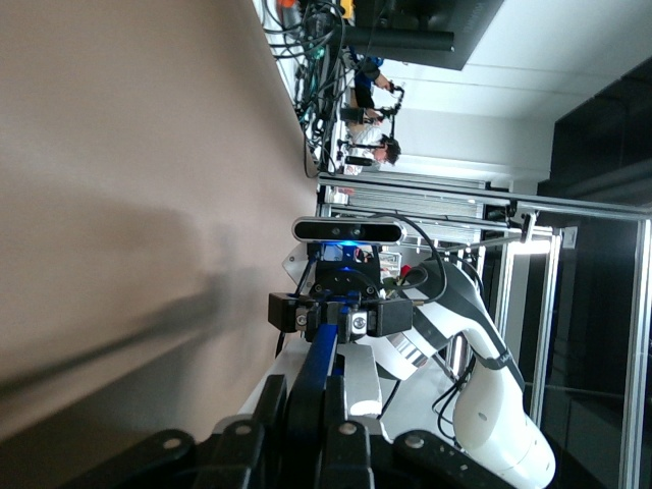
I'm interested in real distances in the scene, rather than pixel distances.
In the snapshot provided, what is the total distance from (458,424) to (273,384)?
0.60 m

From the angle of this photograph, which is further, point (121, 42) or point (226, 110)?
point (226, 110)

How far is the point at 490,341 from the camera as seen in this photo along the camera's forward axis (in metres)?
0.59

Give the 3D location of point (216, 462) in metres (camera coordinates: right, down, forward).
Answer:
(-0.028, 0.053, 0.098)

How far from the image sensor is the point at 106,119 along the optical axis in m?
0.25

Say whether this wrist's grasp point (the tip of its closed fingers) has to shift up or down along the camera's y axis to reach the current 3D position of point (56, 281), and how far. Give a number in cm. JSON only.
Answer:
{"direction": "up", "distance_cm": 4.3}

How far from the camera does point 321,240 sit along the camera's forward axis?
1.349 feet

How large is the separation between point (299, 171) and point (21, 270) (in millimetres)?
855

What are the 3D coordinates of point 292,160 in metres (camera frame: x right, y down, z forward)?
(-0.085, -0.207, 0.924)

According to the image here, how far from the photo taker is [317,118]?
3.737 feet

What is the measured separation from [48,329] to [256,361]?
1.878ft

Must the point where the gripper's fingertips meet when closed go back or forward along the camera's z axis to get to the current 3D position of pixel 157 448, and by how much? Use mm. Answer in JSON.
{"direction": "back", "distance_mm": 58}

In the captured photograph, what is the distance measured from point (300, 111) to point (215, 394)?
65.3 centimetres

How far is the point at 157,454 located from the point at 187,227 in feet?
1.02

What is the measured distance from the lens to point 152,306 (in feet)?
1.10

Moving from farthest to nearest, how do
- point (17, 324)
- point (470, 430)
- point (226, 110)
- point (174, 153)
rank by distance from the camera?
1. point (470, 430)
2. point (226, 110)
3. point (174, 153)
4. point (17, 324)

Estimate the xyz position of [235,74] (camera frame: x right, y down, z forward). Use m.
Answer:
(-0.113, -0.211, 0.475)

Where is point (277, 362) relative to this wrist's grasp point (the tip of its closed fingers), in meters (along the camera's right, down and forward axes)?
(-0.022, 0.009, 0.083)

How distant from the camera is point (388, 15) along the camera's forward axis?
87.3 centimetres

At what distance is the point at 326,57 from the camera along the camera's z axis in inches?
40.11

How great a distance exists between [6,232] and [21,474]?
135 mm

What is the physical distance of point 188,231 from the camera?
15.56 inches

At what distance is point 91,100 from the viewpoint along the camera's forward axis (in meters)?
0.24

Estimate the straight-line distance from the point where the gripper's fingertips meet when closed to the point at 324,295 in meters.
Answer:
0.16

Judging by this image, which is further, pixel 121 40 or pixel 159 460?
pixel 121 40

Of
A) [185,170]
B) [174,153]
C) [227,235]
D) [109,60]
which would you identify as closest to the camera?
[109,60]

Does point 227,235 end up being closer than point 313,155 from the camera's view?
Yes
